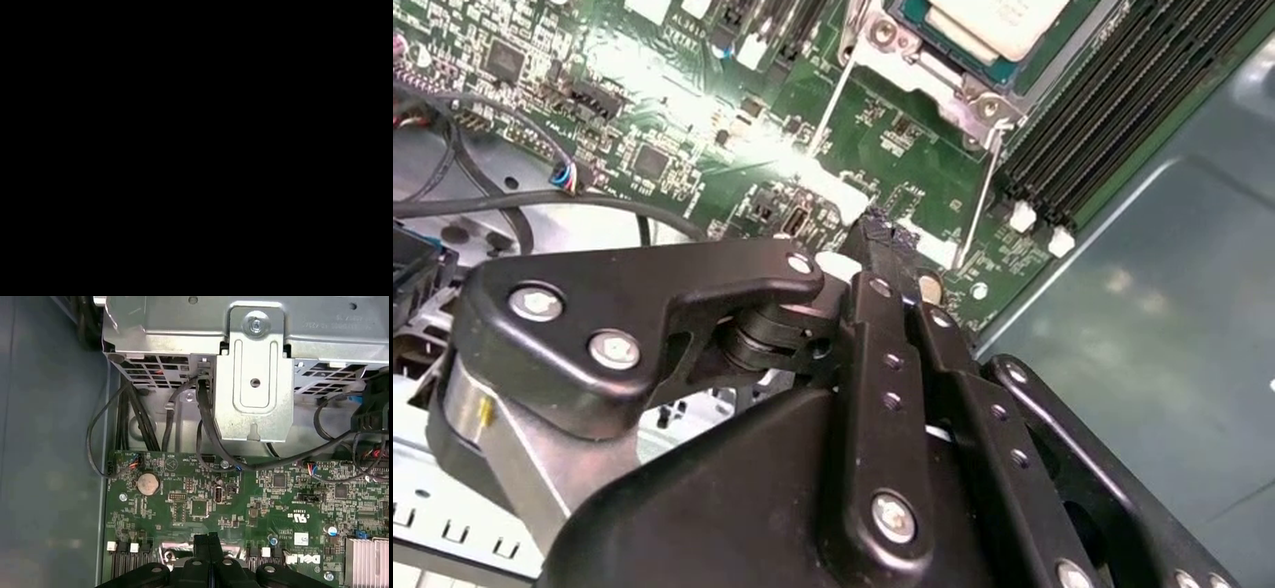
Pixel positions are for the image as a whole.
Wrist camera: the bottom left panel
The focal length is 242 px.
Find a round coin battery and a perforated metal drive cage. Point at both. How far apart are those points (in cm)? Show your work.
Round coin battery: at (147, 484), depth ≈ 22.2 cm
Perforated metal drive cage: at (256, 374), depth ≈ 14.7 cm
Offset across the image ≈ 11.3 cm
Depth offset = 22.2 - 14.7 = 7.5 cm
Distance = sqrt(offset across the image^2 + depth offset^2) = sqrt(11.3^2 + 7.5^2) = 13.6 cm
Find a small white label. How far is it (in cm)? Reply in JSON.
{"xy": [299, 538], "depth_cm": 22.3}
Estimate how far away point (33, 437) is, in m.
0.127
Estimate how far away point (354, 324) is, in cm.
14.8
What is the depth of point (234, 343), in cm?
14.9
